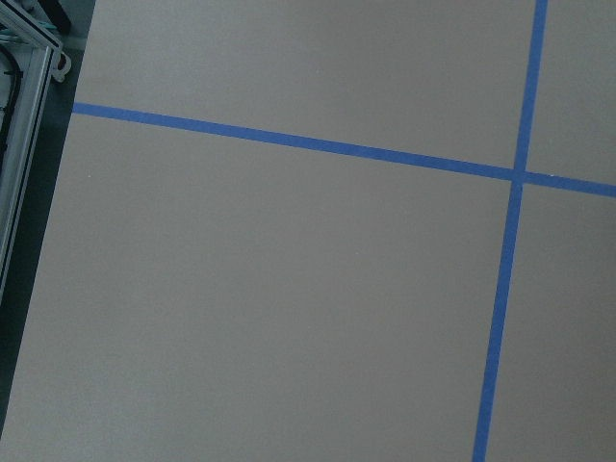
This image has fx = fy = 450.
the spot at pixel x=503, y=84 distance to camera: 15.3 inches.
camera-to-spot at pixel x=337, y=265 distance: 15.2 inches.
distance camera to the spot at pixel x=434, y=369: 14.7 inches.
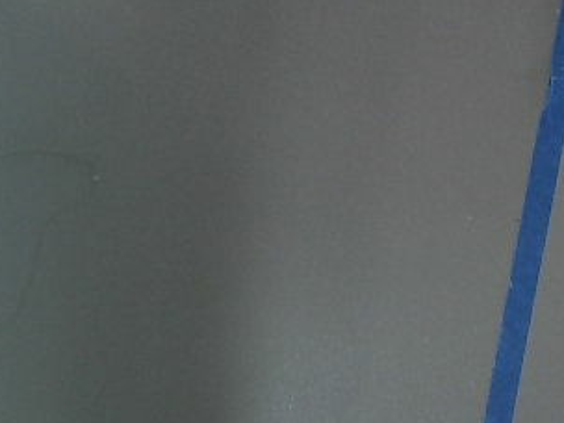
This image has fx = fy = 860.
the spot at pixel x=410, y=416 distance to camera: 12.6 inches.
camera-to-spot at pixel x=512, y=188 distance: 12.1 inches.
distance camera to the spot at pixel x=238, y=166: 12.1 inches.
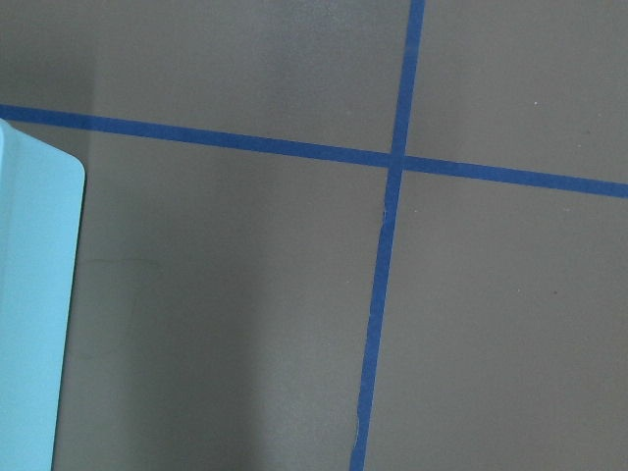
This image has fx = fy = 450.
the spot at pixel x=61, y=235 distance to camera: 11.5 inches.
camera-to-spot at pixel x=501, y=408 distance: 13.4 inches.
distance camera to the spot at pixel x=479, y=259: 13.2 inches.
